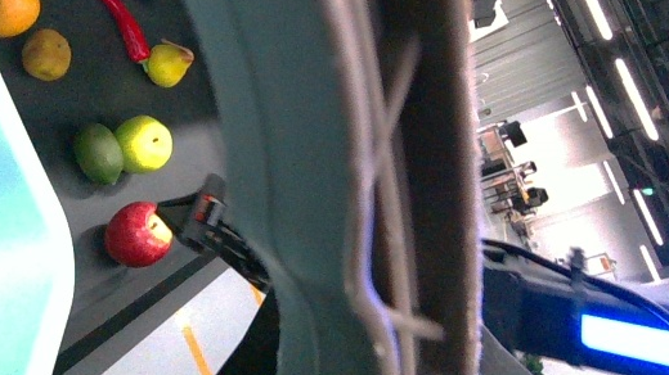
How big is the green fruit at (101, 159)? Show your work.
True span ≈ 7.5 cm
Edges: (84, 128), (114, 182)
Span in pixels = √((114 - 84)² + (182 - 128)²) = 62 px
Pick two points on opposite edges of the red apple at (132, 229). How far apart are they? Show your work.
True span ≈ 7.3 cm
Edges: (121, 210), (152, 263)
Span in pixels = √((152 - 121)² + (263 - 210)²) = 61 px
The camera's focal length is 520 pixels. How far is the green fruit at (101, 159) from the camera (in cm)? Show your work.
Distance from the camera = focal length × true span / span in pixels = 520 × 7.5 / 62 = 62.9 cm
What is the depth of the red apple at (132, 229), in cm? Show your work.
Distance from the camera = focal length × true span / span in pixels = 520 × 7.3 / 61 = 62.2 cm
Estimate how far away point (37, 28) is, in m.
0.64
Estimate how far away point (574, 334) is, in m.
0.30
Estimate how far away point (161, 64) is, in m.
0.79
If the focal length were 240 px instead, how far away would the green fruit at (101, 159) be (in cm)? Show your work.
Distance from the camera = focal length × true span / span in pixels = 240 × 7.5 / 62 = 29.0 cm
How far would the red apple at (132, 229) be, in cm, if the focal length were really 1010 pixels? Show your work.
Distance from the camera = focal length × true span / span in pixels = 1010 × 7.3 / 61 = 120.9 cm
